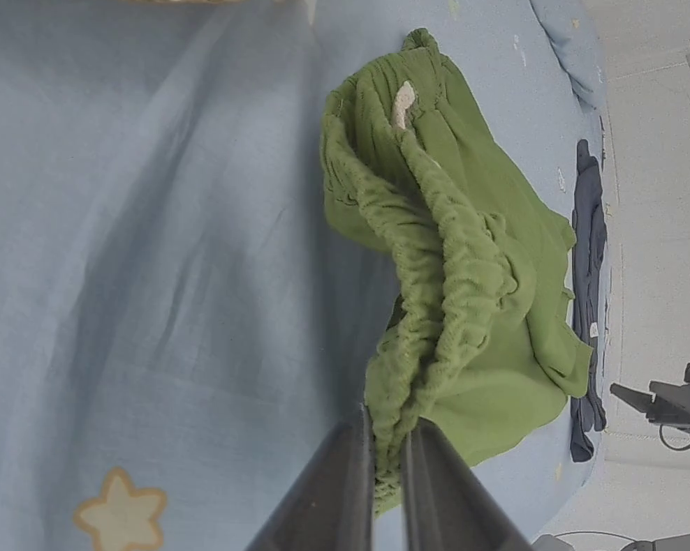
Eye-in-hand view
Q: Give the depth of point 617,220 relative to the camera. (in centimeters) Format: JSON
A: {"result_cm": 90.4}
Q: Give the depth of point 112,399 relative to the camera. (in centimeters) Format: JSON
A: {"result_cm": 11.2}
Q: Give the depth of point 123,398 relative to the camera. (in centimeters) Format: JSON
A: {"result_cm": 11.4}
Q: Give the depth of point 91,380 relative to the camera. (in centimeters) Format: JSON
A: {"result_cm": 10.7}
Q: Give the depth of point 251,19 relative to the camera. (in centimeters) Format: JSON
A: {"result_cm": 14.1}
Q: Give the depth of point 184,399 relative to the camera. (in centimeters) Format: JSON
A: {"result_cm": 13.0}
